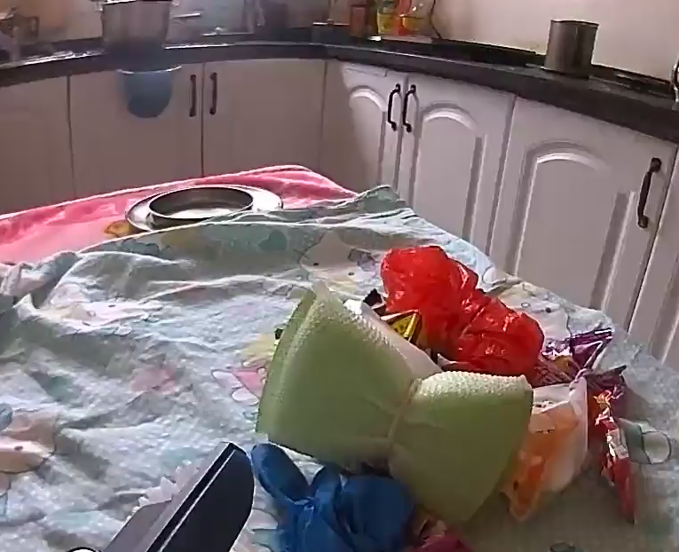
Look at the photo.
I'm wondering how far the surface at column 255, row 398 is from the surface at column 219, row 308. Answer in inches. No need to be exact. Number only.
=> 5
From the camera, how far is the surface at column 255, row 398, in inches? No need to be exact. Number only.
=> 14
Is the surface at column 615, row 74 farther from the camera than the surface at column 300, row 12?
=> No
What is the depth value of the surface at column 219, row 308, in inches? No need to be exact. Number only.
=> 18
In this picture, how far from the camera is the surface at column 63, row 353, in inches? No need to be exact. Number only.
=> 15
